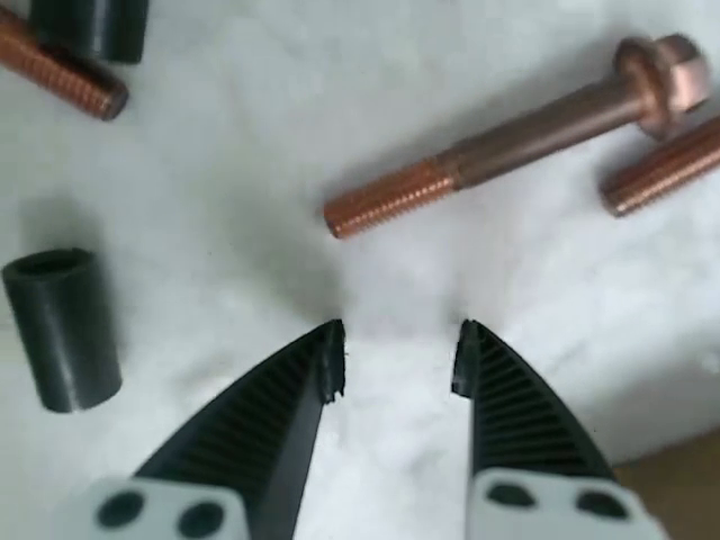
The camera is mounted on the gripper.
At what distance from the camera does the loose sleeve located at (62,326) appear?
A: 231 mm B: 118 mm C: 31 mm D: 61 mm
B

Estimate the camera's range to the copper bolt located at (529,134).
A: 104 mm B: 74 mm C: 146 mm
A

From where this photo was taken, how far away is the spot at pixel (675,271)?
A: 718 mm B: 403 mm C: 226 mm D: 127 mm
D

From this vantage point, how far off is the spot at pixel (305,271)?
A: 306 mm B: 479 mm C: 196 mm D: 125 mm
D

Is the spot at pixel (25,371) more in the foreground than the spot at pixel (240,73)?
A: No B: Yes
A

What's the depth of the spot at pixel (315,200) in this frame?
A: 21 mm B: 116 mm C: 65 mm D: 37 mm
B

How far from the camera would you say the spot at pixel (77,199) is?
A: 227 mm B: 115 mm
B

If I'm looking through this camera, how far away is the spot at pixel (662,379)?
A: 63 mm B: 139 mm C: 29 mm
B

